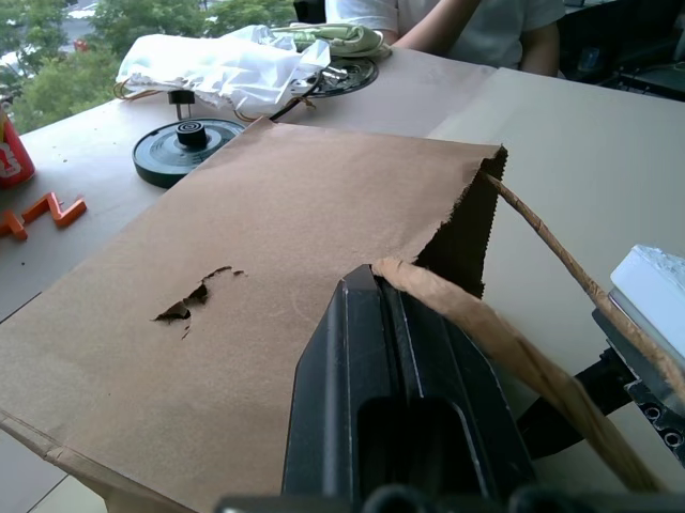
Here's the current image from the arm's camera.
So how far away from us is the spot at (178,221) in this picture? A rough figure will do.
17 cm

So how far away from us is the spot at (138,145) in this picture? A rough figure will do.
44 cm

So how far away from us is the spot at (116,191) in this picture? A rough figure will do.
41 cm

So how far away from us is the spot at (56,354) in this picture? A rough figure will do.
13 cm

So how far away from us is the spot at (263,276) in this picture? A rough figure will do.
13 cm

